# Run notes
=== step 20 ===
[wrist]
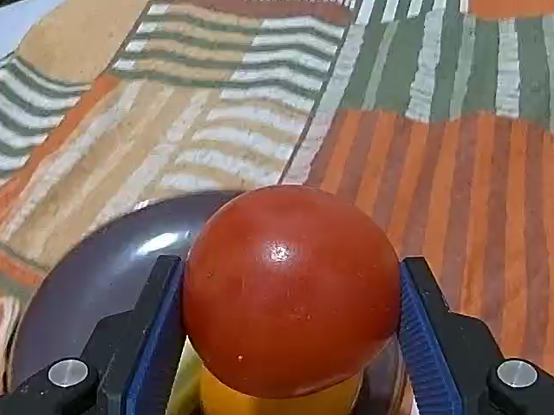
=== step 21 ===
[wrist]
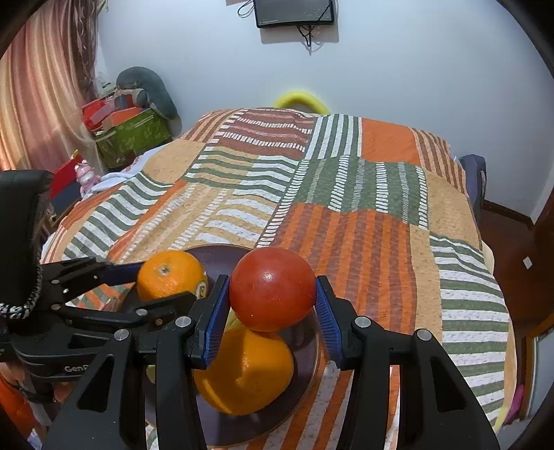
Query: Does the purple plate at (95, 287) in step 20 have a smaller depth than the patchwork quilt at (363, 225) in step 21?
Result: no
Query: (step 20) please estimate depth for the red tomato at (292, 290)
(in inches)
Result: about 3.8 inches
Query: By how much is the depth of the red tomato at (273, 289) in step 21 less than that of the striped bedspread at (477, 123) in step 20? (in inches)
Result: 9.6 inches
